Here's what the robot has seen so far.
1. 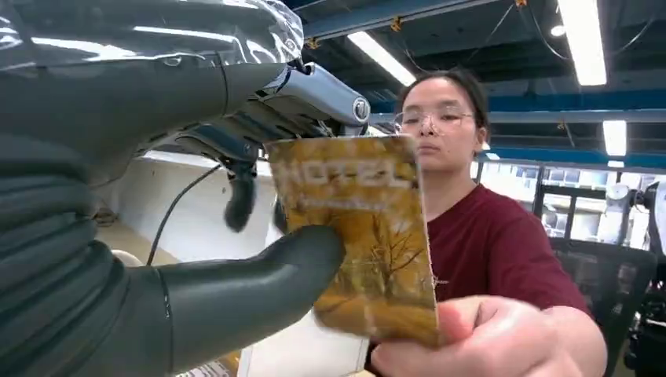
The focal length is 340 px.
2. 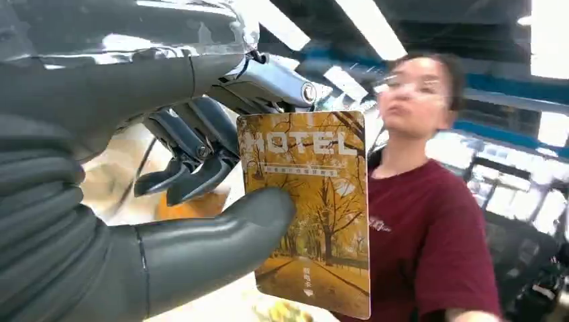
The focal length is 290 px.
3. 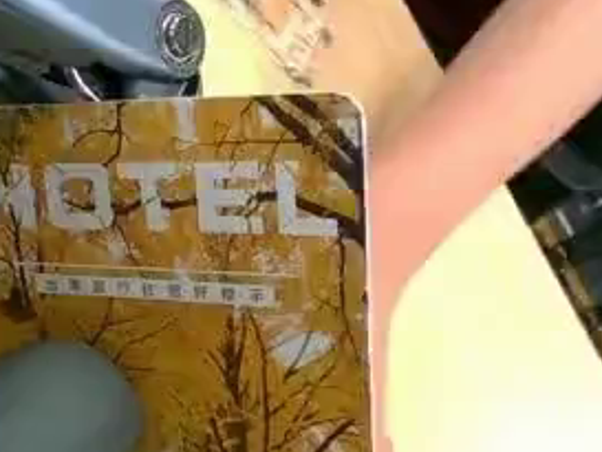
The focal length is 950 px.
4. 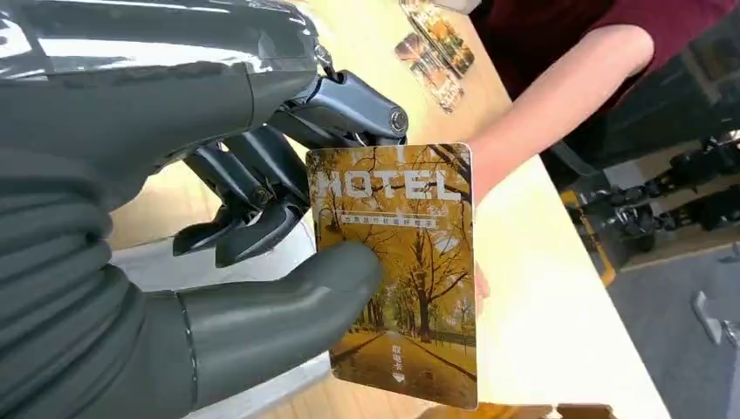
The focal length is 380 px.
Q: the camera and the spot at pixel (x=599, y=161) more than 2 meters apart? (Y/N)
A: N
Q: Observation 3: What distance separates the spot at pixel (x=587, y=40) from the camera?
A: The depth is 0.427 meters.
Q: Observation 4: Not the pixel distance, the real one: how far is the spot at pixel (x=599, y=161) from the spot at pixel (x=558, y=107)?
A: Around 0.483 meters, point to point.
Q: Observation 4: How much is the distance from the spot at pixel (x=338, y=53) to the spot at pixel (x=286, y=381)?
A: I get 0.247 meters.
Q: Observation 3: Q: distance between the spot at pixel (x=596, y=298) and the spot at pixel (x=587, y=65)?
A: Estimated: 1.885 meters.
